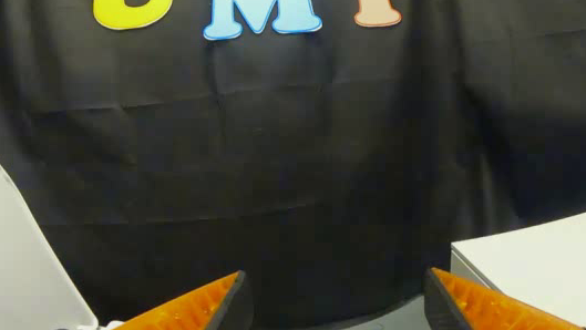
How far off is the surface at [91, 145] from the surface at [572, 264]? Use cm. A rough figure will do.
114

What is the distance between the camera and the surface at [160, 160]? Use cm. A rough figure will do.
101

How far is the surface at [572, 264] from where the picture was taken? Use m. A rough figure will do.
0.29

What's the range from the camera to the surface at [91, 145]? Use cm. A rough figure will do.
97

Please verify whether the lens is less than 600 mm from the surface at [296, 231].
No.

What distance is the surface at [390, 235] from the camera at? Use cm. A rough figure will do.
118

